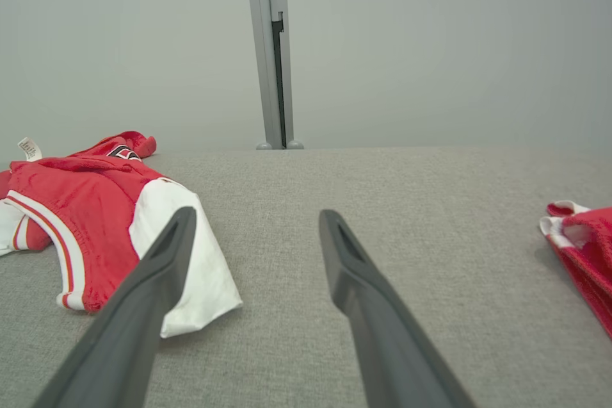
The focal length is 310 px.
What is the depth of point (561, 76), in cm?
53.2
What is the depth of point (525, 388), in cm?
14.9
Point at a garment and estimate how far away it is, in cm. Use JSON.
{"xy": [99, 201], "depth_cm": 28.1}
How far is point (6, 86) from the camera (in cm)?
76.3
